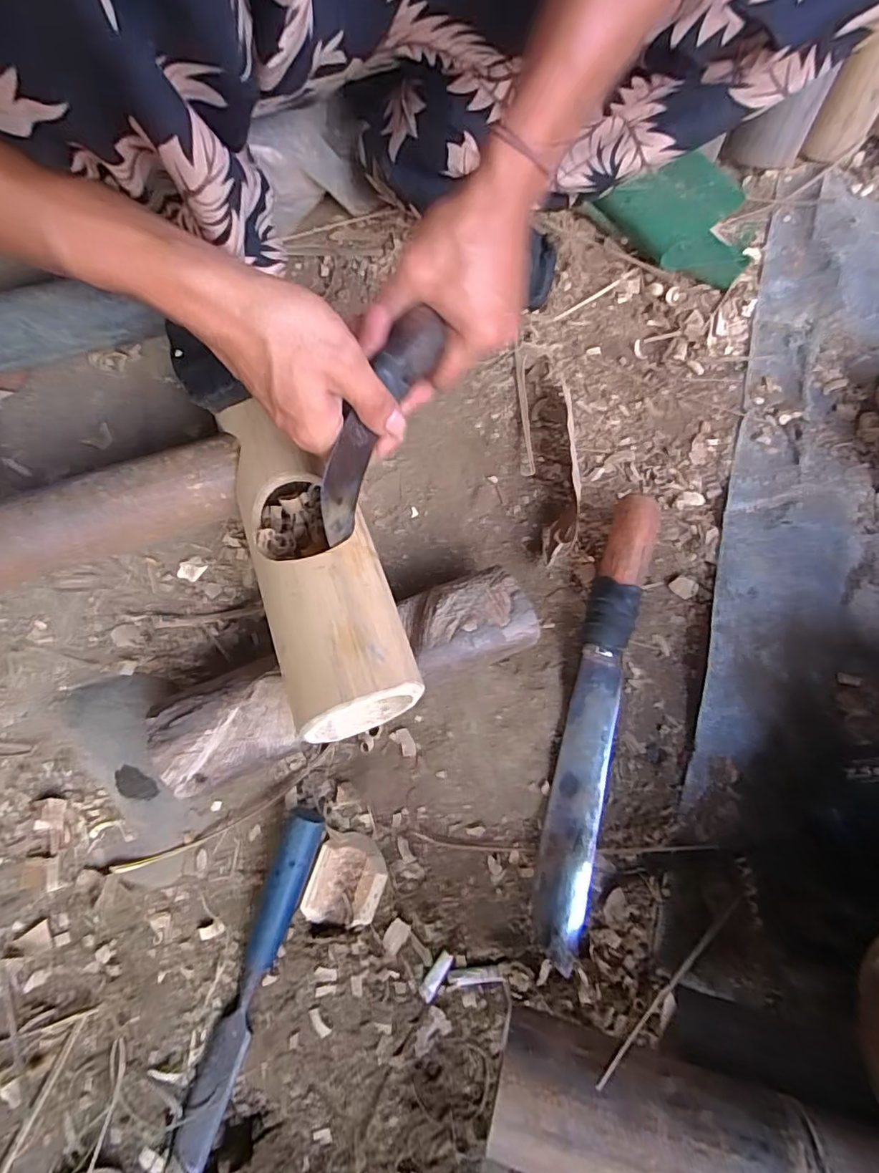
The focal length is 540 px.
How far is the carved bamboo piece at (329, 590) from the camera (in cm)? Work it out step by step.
Endpoints: (251, 399), (355, 736)
True span: about 23.8 cm
Apparent span = sqrt((355 - 251)^2 + (736 - 399)^2) = 353 px
Depth = focal length * true span / apparent span = 540 * 23.8 / 353 = 36.4 cm
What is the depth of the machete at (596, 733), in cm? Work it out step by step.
Endpoints: (633, 494), (549, 959)
True span: about 35.5 cm
Apparent span = sqrt((633 - 549)^2 + (959 - 494)^2) = 473 px
Depth = focal length * true span / apparent span = 540 * 35.5 / 473 = 40.5 cm
